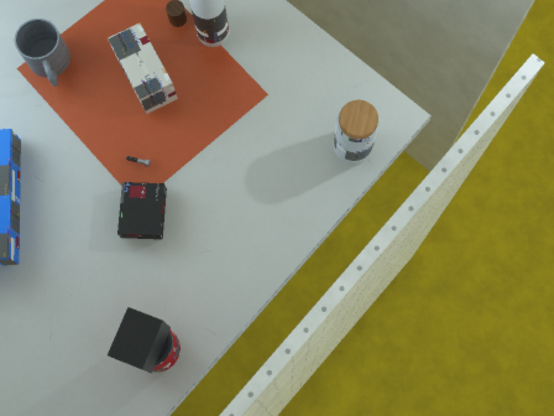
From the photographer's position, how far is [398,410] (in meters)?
2.250

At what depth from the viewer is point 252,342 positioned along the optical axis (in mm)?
2303

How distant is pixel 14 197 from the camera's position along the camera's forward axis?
142.9 centimetres

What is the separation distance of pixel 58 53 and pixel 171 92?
20.1 centimetres

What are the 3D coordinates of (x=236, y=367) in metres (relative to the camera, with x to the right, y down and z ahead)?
(-0.107, 0.425, 2.286)

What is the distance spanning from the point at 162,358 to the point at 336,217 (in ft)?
1.248

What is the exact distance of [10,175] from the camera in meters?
1.417

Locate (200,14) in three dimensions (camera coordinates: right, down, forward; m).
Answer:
(-0.125, -0.318, 1.414)

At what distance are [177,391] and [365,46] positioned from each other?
1.045 meters

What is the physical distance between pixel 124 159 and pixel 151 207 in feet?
0.369

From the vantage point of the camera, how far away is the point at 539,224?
7.790 ft

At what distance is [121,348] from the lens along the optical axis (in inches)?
47.21

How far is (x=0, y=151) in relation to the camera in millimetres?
1426

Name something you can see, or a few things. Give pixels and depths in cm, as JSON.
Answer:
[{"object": "cylinder", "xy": [176, 13], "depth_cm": 150.1}, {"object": "bottle", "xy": [209, 11], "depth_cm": 140.7}, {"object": "jar", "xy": [355, 131], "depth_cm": 134.1}, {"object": "box", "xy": [142, 68], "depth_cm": 144.2}]

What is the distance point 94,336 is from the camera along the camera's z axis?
4.594 feet
